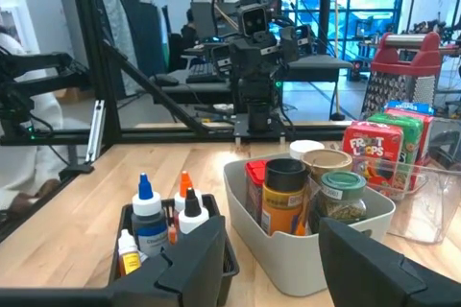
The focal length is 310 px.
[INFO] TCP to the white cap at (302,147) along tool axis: 0.30 m
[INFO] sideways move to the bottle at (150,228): left: 0.11 m
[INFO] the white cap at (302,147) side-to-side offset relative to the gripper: right: 0.06 m
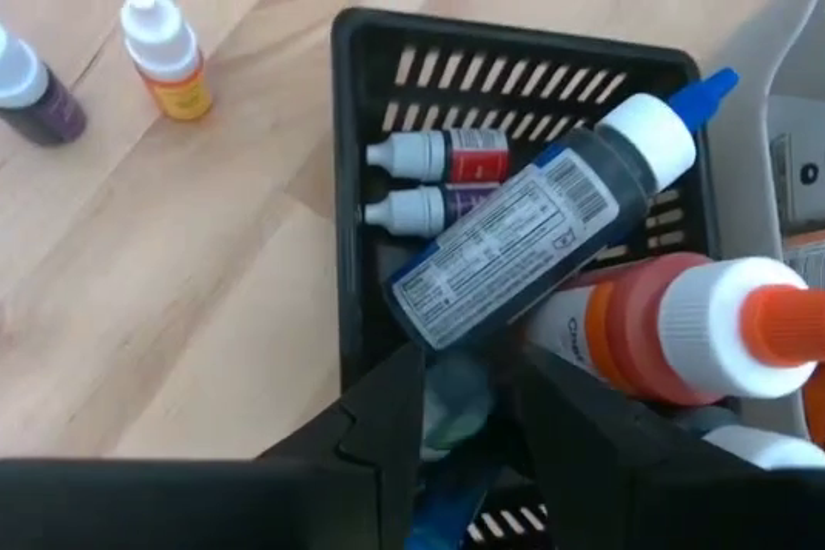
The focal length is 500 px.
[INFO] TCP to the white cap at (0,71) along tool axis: 0.03 m
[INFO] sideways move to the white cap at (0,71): left: 0.11 m
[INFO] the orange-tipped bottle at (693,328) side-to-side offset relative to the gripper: right: 0.04 m
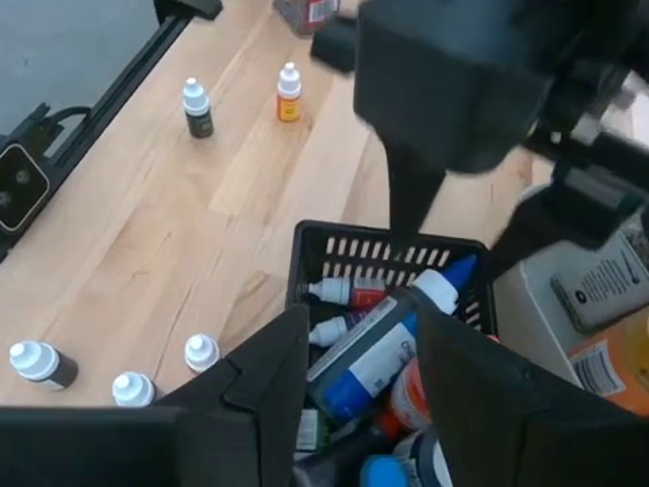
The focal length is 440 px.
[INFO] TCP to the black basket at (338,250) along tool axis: 0.15 m
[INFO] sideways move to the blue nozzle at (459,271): right: 0.06 m
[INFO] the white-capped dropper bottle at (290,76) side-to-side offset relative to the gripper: left: 0.04 m
